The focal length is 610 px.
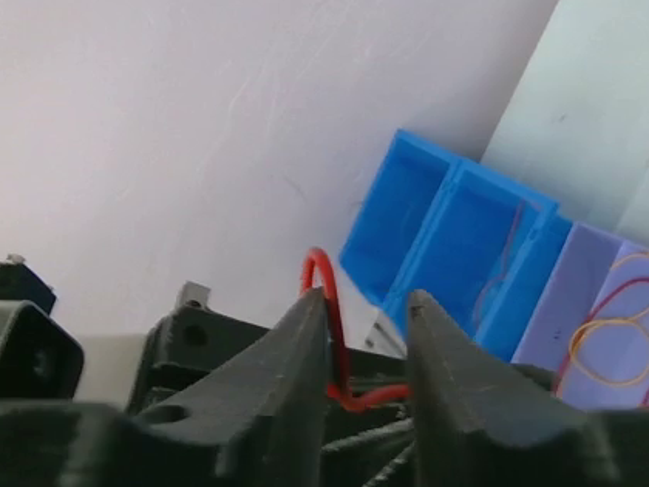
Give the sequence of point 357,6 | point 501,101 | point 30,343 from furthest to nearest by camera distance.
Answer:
point 501,101 > point 357,6 > point 30,343

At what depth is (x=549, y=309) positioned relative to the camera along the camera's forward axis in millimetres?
579

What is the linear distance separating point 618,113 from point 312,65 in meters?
0.358

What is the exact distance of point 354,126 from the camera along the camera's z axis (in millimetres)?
784

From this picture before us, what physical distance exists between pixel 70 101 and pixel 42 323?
524mm

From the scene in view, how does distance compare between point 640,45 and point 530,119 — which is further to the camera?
point 530,119

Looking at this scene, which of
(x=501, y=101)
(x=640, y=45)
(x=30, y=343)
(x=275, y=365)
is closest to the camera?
(x=275, y=365)

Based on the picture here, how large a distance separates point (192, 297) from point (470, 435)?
0.180 m

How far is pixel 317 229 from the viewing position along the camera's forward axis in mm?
826

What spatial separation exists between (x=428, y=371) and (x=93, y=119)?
652 mm

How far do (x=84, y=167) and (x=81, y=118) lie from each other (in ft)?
0.181

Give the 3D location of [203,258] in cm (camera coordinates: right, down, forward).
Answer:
(-15.2, 1.9, 78.2)

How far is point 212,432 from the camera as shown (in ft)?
0.222

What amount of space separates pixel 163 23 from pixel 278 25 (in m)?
0.129

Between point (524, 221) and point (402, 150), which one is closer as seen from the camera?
point (524, 221)

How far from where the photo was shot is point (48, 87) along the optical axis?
0.644 metres

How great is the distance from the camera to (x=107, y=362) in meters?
0.212

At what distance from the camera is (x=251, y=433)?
0.066 metres

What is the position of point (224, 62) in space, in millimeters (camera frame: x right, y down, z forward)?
(-113, -207, 697)

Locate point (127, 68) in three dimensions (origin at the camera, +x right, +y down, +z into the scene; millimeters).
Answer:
(-211, -188, 664)

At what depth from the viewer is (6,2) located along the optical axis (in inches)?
23.70

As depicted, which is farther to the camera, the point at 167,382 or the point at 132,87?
the point at 132,87

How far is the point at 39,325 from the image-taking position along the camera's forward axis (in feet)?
0.639
